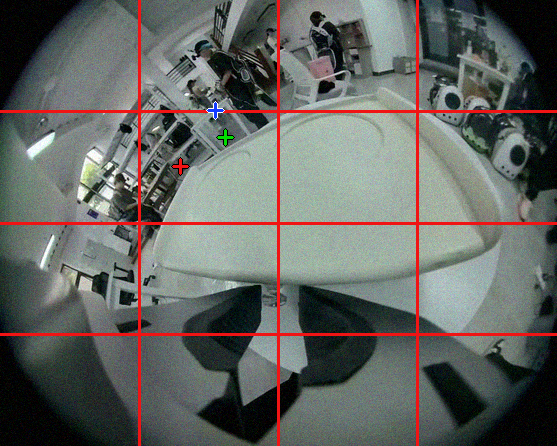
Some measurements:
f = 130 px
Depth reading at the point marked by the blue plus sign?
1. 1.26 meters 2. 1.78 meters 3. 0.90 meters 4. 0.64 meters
1
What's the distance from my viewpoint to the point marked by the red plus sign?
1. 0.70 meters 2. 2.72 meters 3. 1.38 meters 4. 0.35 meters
2
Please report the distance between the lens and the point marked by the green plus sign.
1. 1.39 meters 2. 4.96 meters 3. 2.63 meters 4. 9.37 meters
3
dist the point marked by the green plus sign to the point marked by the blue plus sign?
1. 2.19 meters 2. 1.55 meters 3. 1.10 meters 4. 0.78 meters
2
